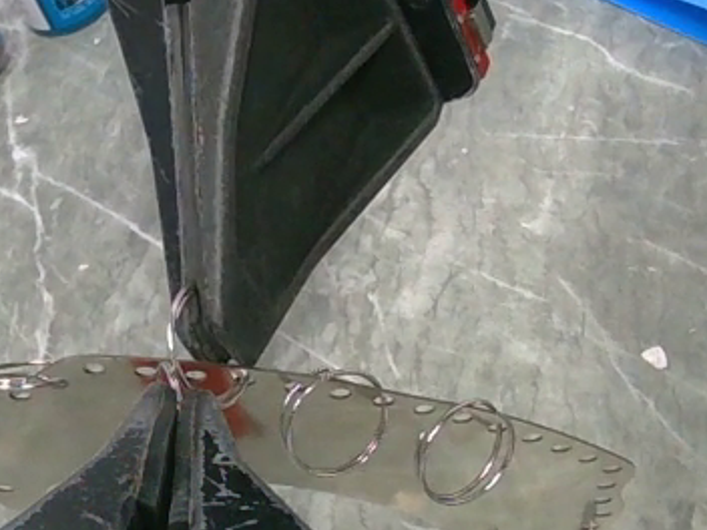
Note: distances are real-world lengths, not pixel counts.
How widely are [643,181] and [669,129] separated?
34mm

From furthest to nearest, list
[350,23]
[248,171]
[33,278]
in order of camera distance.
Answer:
[33,278] → [350,23] → [248,171]

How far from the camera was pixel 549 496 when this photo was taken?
7.63 inches

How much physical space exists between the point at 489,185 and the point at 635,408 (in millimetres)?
130

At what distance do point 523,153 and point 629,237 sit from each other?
0.069m

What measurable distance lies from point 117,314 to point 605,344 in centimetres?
22.4

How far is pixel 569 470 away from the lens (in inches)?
7.52

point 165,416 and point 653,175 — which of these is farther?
point 653,175

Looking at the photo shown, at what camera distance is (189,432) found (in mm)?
116

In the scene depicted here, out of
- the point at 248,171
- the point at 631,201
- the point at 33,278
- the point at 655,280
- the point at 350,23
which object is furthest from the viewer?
the point at 33,278

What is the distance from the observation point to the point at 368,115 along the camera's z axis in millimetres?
189

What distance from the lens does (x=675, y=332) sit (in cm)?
37.2

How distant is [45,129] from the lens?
1.690 feet

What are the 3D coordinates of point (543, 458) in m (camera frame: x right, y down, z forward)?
(0.039, 0.041, 0.188)

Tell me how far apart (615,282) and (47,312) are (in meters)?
0.270

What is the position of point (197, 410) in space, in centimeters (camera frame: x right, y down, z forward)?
(-2.3, 2.2, 12.6)

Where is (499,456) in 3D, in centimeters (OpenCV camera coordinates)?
(2.9, 4.0, 18.4)

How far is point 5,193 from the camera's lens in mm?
488

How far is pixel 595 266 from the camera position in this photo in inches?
15.59

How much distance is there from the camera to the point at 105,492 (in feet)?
0.299

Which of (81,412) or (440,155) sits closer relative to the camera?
(81,412)

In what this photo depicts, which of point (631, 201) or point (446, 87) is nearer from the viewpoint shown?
point (446, 87)

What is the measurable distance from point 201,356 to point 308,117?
52 mm
